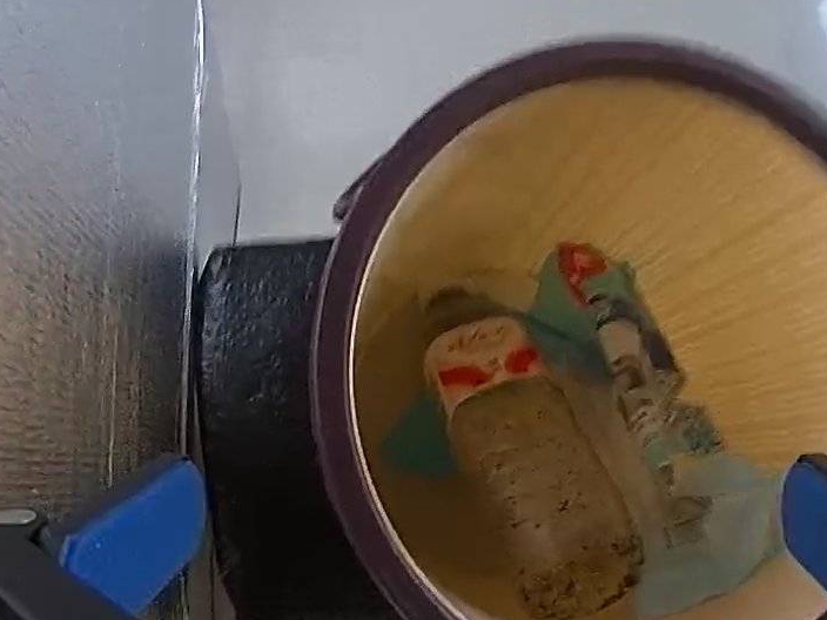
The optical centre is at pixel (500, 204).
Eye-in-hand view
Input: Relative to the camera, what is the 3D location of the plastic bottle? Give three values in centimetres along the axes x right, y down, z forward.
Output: (2.0, 9.0, 40.3)
